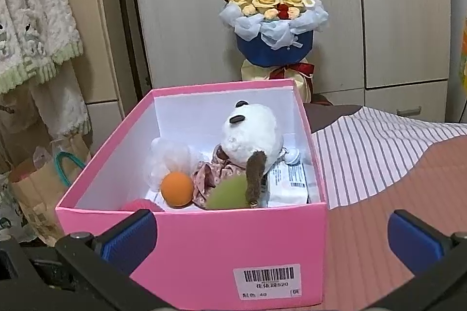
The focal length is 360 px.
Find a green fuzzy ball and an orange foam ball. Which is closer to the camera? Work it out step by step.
Green fuzzy ball: at (228, 195), depth ≈ 34.4 cm
Orange foam ball: at (178, 189), depth ≈ 40.6 cm
Compare the depths: 34.4 < 40.6
Answer: green fuzzy ball
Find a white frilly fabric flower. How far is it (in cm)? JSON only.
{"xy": [170, 157], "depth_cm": 43.7}
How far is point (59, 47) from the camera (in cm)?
99.8
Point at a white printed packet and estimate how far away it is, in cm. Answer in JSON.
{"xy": [289, 181], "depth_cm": 38.6}
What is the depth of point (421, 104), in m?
1.26
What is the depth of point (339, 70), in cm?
117.8
